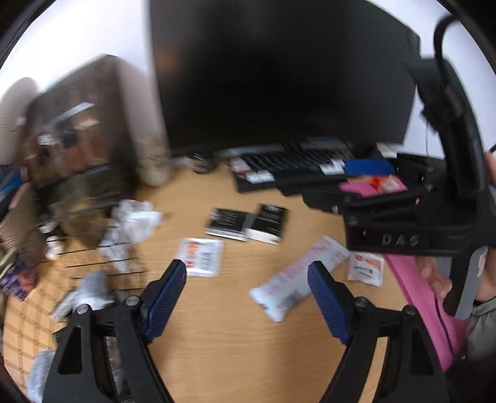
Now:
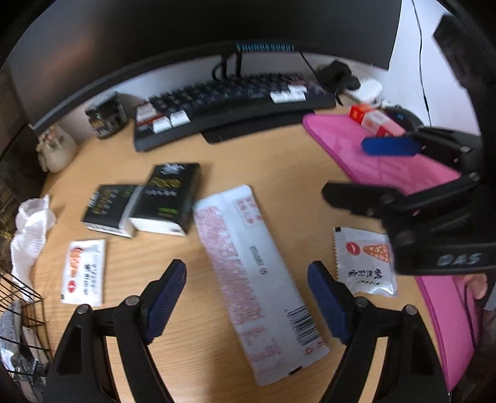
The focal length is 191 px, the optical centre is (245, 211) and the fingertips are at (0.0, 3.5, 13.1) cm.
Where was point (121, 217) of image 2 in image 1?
[241, 229]
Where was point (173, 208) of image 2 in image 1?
[276, 229]
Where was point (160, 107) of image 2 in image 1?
[249, 162]
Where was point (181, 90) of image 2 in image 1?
[263, 154]
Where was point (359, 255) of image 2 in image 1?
[362, 261]
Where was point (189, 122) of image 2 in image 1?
[273, 181]
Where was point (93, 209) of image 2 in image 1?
[219, 222]
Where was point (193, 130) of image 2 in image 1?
[274, 185]
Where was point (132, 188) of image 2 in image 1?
[244, 214]
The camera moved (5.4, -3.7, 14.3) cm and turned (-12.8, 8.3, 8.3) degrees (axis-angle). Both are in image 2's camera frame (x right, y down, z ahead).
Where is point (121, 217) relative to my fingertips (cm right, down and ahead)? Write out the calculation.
Match in image 1: (241, 229)
Lens distortion: too large to triangulate
Depth ~ 13.0 cm
Right of the camera ~ -10.0 cm
Down from the camera ~ 0.5 cm
Offset = (right, down, depth) - fingertips = (-10.0, 0.5, 13.0) - (0.0, 3.5, 13.1) = (-10.0, -3.0, -0.1) cm
Between the fingers? no
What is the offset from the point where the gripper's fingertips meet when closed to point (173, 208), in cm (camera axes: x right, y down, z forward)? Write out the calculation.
Match in image 1: (276, 229)
Lens distortion: small
With the camera's turn undone = (276, 229) rotated by (12.8, -8.3, -8.3) degrees = (247, 184)
Shift in x = 247 - 173 = 74 px
Pixels from centre = 247 - 245 = 2 px
Depth = (focal length * move right - pixels from centre * move ahead) / shift = (191 * 5.4 - 2 * 14.3) / 74 = (1031.4 - 28.6) / 74 = 1002.8 / 74 = 13.6 cm
Right of the camera ~ -5.3 cm
Down from the camera ~ -0.2 cm
Offset = (right, down, depth) - fingertips = (-5.3, -0.2, 13.6) - (0.0, 3.5, 13.1) = (-5.3, -3.7, 0.5) cm
Between the fingers? no
